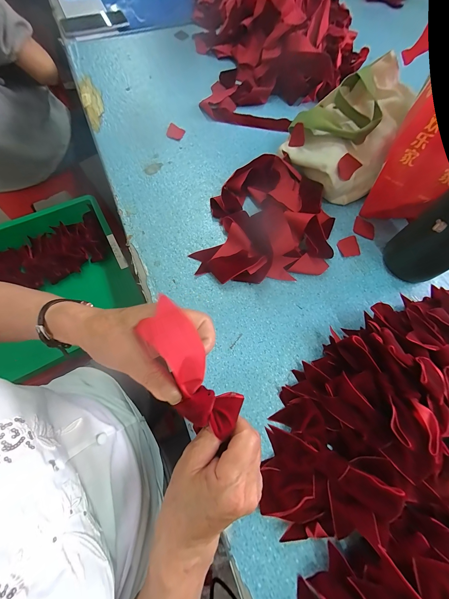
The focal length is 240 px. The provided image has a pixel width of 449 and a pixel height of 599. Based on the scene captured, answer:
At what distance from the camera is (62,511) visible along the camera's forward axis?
174mm

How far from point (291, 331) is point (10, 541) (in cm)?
30.4

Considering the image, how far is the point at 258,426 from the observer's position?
0.910 feet

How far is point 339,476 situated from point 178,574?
165mm

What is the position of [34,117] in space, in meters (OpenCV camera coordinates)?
(-0.514, -0.494, 0.640)

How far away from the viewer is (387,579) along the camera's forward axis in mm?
195

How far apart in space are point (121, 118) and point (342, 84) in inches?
16.57

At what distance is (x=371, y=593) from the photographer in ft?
0.642

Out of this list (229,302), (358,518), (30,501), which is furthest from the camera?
(229,302)

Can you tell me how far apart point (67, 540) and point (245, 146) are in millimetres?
577

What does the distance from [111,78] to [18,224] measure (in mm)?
395

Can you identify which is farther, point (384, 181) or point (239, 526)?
point (384, 181)

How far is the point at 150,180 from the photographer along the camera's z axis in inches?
16.31

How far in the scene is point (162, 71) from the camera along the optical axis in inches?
21.57

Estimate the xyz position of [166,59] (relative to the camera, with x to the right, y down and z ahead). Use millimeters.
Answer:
(-142, -582, 572)

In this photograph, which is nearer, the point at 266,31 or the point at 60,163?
the point at 266,31

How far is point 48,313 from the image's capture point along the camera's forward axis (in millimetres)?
220

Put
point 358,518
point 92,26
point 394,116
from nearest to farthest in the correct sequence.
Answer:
point 358,518 → point 394,116 → point 92,26

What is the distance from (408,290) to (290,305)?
0.606 ft

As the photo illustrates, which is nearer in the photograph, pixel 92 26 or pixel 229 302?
pixel 229 302

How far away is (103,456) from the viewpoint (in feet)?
0.780

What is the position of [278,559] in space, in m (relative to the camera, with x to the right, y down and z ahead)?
(0.054, 0.258, 0.234)

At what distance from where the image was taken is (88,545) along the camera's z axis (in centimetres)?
17.4
